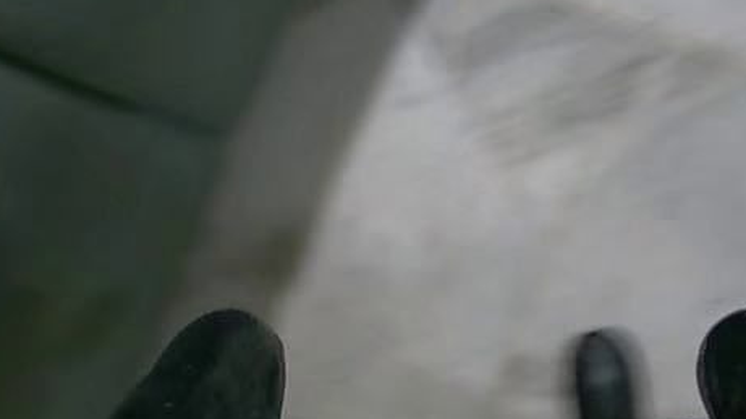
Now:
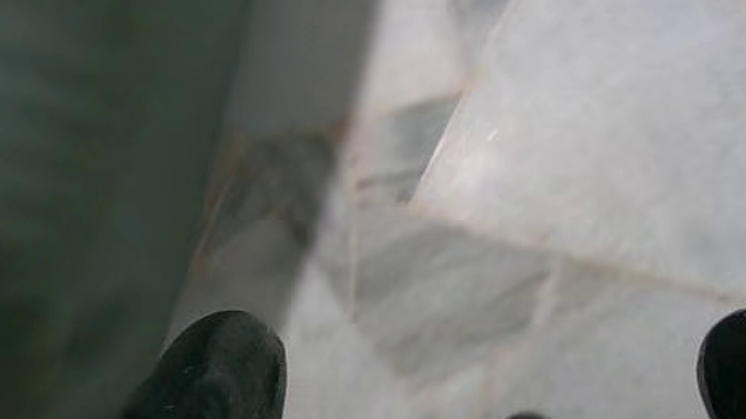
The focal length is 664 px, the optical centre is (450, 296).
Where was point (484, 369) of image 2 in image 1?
[583, 148]
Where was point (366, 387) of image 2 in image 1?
[458, 158]
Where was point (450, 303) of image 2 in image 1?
[555, 78]
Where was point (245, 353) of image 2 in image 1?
on the gripper
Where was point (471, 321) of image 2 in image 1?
[575, 97]
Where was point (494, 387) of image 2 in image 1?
[591, 167]
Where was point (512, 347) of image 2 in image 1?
[614, 127]
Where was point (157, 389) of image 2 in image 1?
on the gripper
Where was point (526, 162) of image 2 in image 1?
out of view
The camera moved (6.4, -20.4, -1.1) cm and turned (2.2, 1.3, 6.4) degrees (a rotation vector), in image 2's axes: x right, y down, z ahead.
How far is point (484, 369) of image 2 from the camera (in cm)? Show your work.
In image 1: (583, 148)
Lens distortion: small
Without the rotation = (583, 148) rotated by (-2.2, -1.3, -6.4) degrees = (551, 162)
Disparity in y = 162 - 369 = -207 px
Pixels from centre = 162 - 296 = -134 px
Depth = (focal length × move down - pixels from centre × move ahead) / disparity = (664 × (-20.4) - (-134) × (-1.1)) / (-207) = (-13545.6 - 147.4) / (-207) = -13693 / (-207) = 66.1 cm
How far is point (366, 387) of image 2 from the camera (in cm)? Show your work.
In image 1: (458, 158)
Lens distortion: small
Without the rotation = (458, 158) rotated by (-2.2, -1.3, -6.4) degrees = (429, 185)
Disparity in y = 185 - 387 = -202 px
Pixels from centre = 185 - 296 = -111 px
Depth = (focal length × move down - pixels from centre × move ahead) / disparity = (664 × (-20.4) - (-111) × (-1.1)) / (-202) = (-13545.6 - 122.1) / (-202) = -13667.7 / (-202) = 67.7 cm
